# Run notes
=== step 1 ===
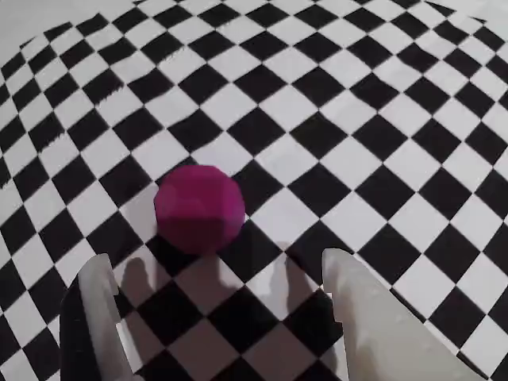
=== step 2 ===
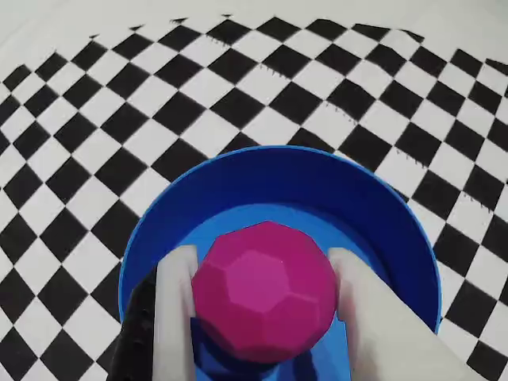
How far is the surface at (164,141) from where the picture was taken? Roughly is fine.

194 mm

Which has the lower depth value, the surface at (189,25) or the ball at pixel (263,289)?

the ball at pixel (263,289)

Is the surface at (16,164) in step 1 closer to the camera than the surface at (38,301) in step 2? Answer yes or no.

no

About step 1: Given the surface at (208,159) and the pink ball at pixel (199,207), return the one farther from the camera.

the surface at (208,159)

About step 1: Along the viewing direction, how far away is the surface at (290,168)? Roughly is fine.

187 mm

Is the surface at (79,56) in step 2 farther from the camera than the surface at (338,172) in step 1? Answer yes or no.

yes

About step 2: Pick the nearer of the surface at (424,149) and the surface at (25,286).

the surface at (25,286)

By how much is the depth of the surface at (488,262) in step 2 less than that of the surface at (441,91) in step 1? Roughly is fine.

37 mm

